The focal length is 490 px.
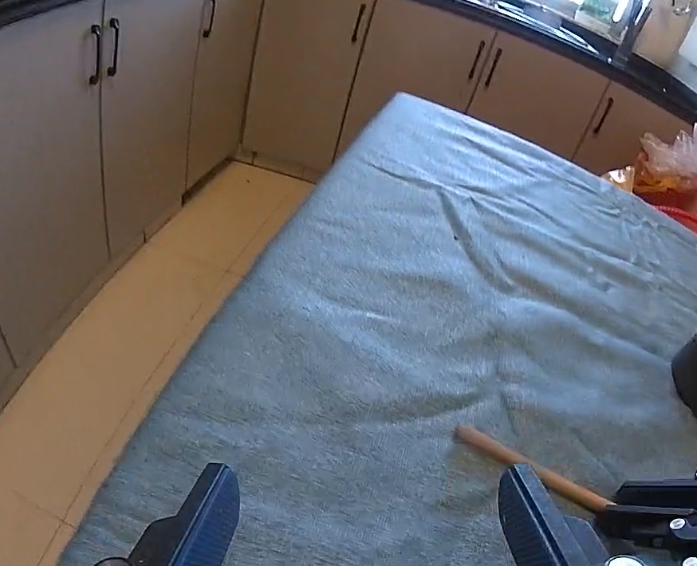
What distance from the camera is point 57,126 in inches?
30.85

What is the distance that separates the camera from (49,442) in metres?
0.841

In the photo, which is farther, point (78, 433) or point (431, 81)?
point (431, 81)

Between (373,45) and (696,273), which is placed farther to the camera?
(373,45)

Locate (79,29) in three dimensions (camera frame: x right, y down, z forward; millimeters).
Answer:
(-495, -485, 720)

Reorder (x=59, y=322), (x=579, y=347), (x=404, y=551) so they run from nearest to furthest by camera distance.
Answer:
(x=404, y=551) < (x=579, y=347) < (x=59, y=322)

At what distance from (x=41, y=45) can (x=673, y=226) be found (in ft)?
3.295

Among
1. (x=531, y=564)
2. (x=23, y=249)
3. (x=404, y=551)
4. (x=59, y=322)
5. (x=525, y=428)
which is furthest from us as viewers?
(x=59, y=322)

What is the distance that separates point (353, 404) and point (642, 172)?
1.317 metres

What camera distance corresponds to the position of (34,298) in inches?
35.15

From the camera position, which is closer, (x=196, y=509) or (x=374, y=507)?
(x=196, y=509)

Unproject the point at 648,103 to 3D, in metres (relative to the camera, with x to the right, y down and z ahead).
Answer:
(0.895, -0.580, 1.221)

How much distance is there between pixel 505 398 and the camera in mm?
247

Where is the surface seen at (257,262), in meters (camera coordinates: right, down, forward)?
(-0.052, -0.012, 0.278)

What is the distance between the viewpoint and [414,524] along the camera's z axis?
0.595ft

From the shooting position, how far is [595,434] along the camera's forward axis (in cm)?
24.2

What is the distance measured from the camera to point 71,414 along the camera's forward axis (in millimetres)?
904

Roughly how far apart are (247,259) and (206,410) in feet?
4.016

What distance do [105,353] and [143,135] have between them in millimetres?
538

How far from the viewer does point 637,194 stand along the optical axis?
3.963ft

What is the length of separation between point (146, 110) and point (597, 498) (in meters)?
1.192

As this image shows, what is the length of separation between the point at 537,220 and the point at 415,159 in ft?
0.404

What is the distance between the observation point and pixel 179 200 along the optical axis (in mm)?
1463
